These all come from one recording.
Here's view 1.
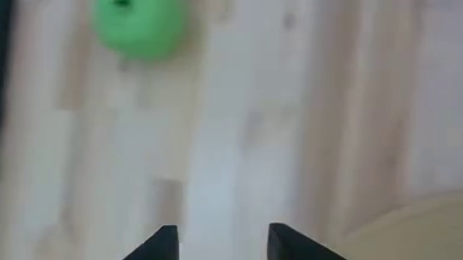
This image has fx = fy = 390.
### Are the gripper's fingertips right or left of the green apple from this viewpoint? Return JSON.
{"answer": "right"}

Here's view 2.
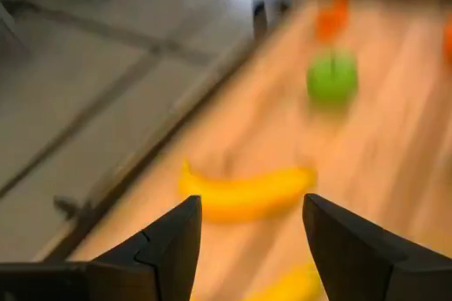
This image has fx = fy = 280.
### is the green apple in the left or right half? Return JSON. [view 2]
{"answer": "right"}

